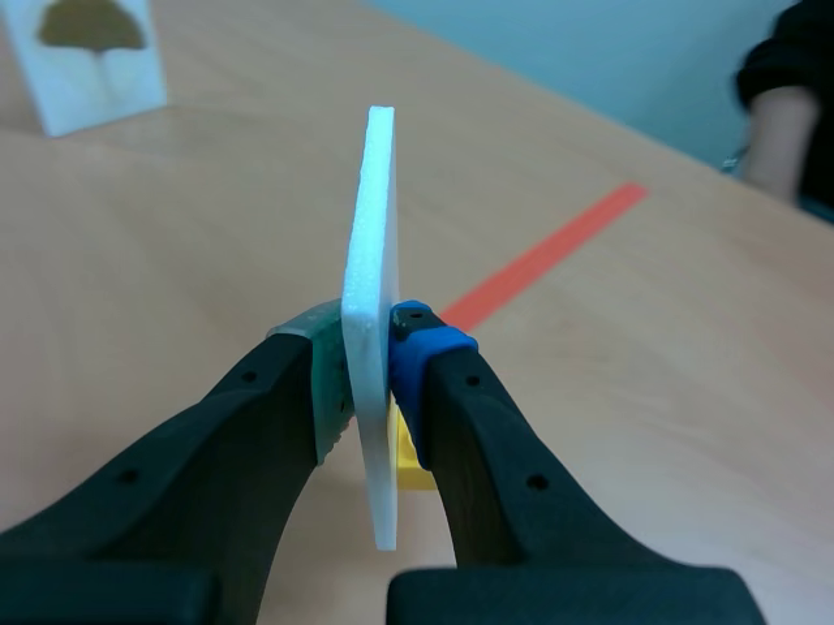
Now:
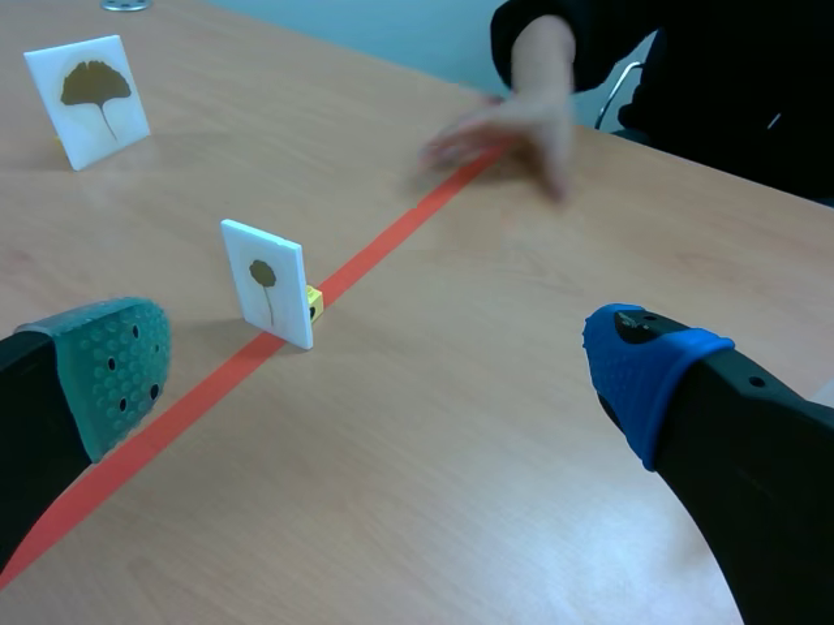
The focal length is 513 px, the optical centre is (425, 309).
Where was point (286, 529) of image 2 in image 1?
out of view
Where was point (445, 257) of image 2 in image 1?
[541, 366]
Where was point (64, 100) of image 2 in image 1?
[44, 38]
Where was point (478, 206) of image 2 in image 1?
[597, 287]
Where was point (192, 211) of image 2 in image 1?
[183, 221]
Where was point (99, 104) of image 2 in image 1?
[97, 53]
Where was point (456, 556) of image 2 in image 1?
out of view
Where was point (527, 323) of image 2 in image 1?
[670, 524]
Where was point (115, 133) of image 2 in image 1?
[115, 95]
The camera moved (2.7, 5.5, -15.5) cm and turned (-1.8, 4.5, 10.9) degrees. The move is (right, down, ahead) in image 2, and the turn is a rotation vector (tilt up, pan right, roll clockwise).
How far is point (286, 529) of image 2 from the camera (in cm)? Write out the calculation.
Match in image 1: out of view, so can't triangulate
Depth ≈ 27.2 cm
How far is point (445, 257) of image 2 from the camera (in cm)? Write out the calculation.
Match in image 1: (541, 366)
Lens distortion: small
Corrected for the turn = (541, 366) rotated by (1.8, -4.5, -10.9) degrees = (506, 330)
Shift in y = 330 - 257 = 73 px
Pixels from centre = 330 - 309 = 21 px
Depth = (focal length · move down - pixels from centre · move ahead) / shift = (513 · 5.5 - 21 · (-15.5)) / 73 = (2821.5 - (-325.5)) / 73 = 3147 / 73 = 43.1 cm
